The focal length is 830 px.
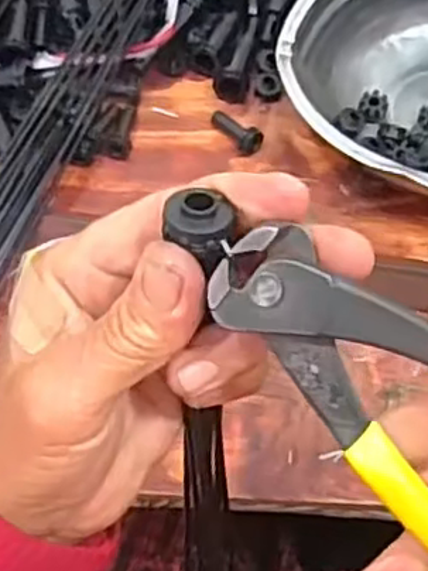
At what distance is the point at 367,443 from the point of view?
0.222 metres

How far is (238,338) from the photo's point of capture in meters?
0.242

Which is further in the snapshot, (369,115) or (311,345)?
(369,115)

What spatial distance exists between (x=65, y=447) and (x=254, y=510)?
25.3 cm

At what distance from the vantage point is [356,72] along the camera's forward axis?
1.919 feet

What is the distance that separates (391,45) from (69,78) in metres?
0.225

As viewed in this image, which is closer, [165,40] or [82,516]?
[82,516]

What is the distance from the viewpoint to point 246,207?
222 millimetres

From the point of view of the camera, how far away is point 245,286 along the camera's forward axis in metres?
0.217

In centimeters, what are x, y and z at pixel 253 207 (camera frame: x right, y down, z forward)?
(1.0, -2.0, 22.1)

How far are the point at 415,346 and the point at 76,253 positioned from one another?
0.337 feet

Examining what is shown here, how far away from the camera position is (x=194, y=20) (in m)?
0.592

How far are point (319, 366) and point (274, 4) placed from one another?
0.442 meters

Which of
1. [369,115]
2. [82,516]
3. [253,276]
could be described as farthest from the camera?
[369,115]

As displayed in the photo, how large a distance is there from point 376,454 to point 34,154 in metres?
0.373

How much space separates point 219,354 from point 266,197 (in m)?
0.050

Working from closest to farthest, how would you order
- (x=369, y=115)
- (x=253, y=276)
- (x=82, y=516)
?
(x=253, y=276) → (x=82, y=516) → (x=369, y=115)

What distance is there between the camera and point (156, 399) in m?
0.278

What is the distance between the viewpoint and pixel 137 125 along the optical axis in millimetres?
573

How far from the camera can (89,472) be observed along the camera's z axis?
244mm

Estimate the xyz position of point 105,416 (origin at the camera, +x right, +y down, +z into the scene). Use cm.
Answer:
(-3.1, 3.7, 23.5)

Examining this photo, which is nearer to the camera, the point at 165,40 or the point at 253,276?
the point at 253,276

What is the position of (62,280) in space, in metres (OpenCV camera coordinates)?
(-0.045, -0.001, 0.249)
